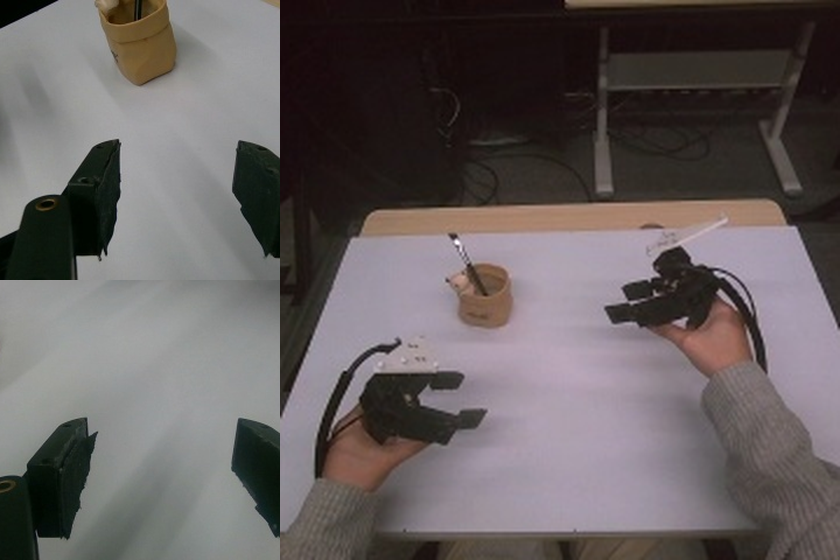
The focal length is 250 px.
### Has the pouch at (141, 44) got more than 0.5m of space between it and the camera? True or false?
false

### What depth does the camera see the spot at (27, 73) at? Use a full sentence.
In this image, the depth of the spot at (27, 73) is roughly 0.364m.

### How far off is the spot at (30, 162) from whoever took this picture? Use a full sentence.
By my estimate, the spot at (30, 162) is 0.271m from the camera.

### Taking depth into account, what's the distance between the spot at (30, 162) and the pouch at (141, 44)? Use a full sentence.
As the crow flies, the spot at (30, 162) to the pouch at (141, 44) is 0.166m.

